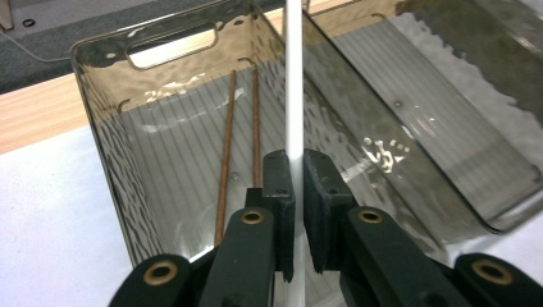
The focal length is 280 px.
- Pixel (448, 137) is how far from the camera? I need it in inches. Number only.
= 10.9
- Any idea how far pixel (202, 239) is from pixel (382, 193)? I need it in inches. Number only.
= 5.5
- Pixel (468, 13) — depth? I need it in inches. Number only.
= 10.4
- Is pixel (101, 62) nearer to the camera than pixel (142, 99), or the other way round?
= pixel (101, 62)
